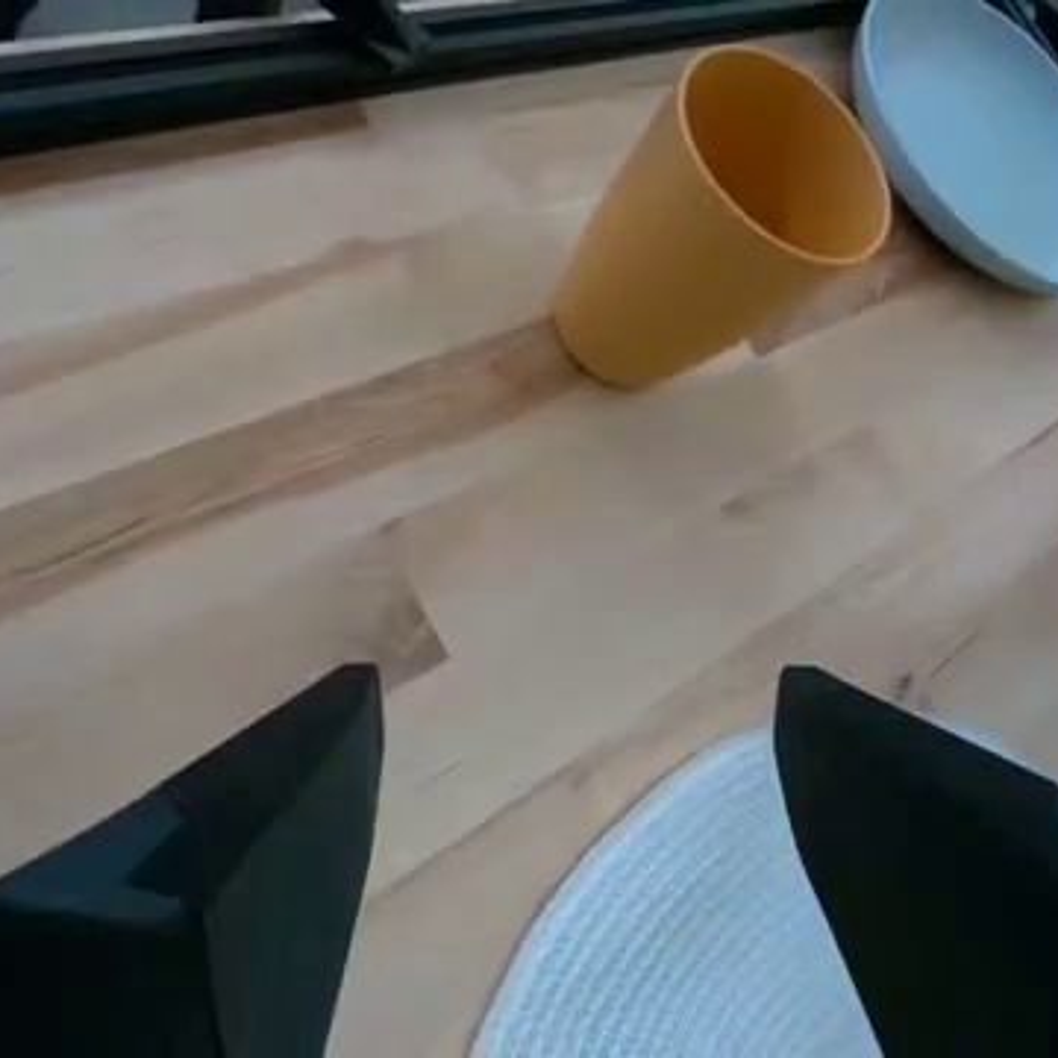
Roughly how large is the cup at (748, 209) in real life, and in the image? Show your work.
Actual span ≈ 11.3 cm
Edges: (632, 387), (827, 89)
Apparent span = √((827 - 632)² + (387 - 89)²) = 356 px
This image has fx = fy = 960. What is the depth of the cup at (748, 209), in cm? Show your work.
Distance from the camera = focal length · actual span / apparent span = 960 · 11.3 / 356 = 30.5 cm
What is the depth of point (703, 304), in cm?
29.5
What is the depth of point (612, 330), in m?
0.33
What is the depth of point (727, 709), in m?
0.33
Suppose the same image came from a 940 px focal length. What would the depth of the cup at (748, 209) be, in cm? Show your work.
Distance from the camera = focal length · actual span / apparent span = 940 · 11.3 / 356 = 29.8 cm
